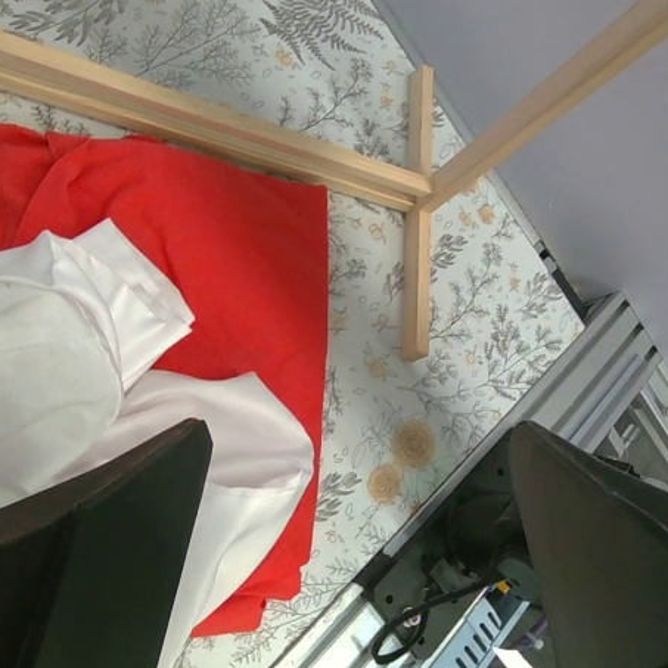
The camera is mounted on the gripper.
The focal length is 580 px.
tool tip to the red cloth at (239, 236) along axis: 0.242 meters.
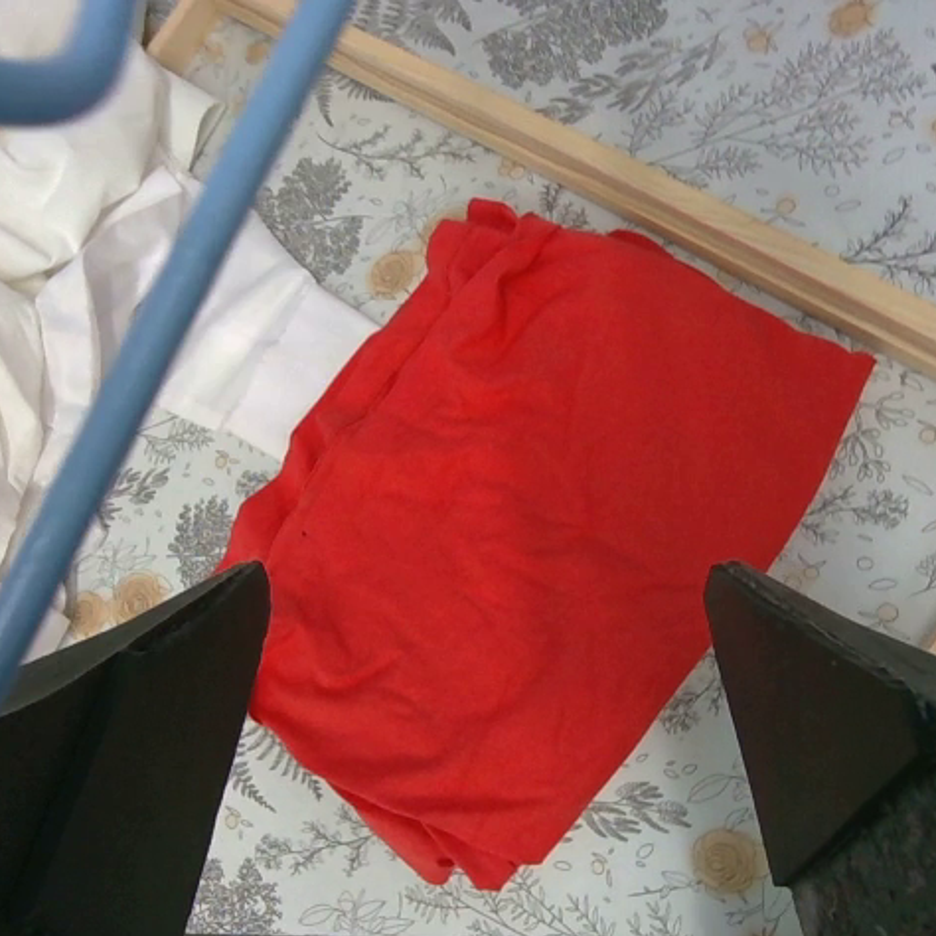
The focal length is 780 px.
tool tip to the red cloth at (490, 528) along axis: 0.146 meters.
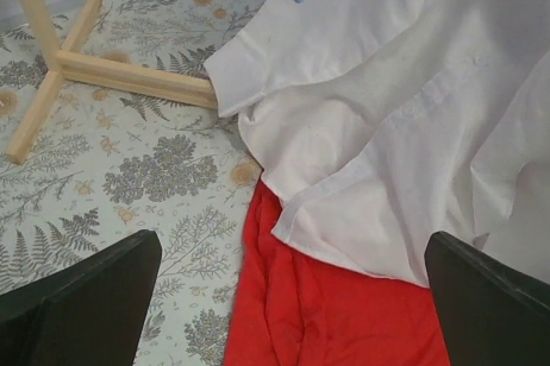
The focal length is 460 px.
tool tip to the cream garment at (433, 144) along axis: 0.261 meters.
